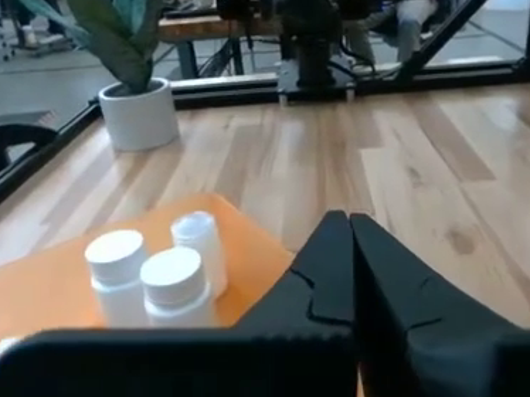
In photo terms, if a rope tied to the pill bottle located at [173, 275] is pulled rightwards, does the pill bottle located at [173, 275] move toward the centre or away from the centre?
Toward the centre
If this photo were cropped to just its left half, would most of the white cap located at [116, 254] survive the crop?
Yes
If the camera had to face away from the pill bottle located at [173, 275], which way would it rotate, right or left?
Right
